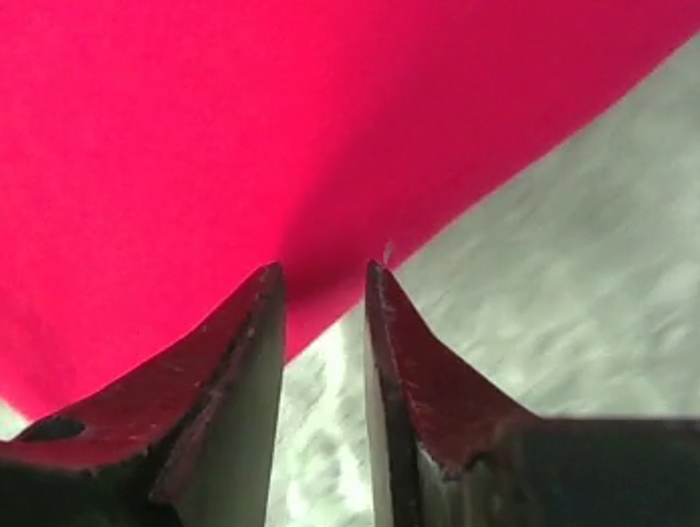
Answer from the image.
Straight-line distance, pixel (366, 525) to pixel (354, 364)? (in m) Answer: 0.049 meters
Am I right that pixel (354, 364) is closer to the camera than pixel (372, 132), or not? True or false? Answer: False
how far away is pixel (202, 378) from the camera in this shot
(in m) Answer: 0.094 meters
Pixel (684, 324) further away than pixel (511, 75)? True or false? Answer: True
